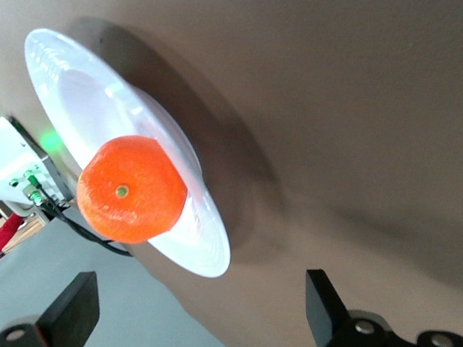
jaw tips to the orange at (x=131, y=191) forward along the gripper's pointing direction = 5.6 cm
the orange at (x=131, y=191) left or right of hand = Left
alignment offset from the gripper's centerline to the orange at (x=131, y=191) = Left: 4.7 cm / up: 2.6 cm
